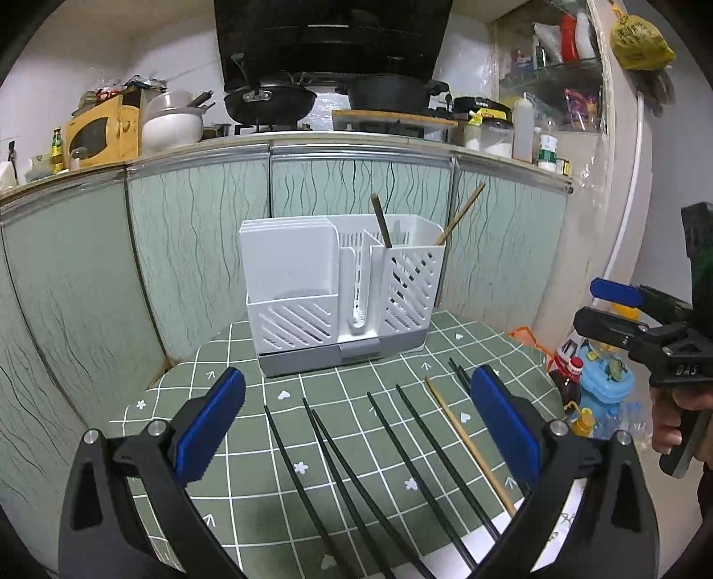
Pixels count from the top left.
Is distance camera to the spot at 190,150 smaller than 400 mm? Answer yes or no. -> No.
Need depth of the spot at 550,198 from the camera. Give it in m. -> 0.641 m.
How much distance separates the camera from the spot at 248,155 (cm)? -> 55.3 cm.
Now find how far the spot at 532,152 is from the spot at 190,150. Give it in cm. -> 99.9 cm.
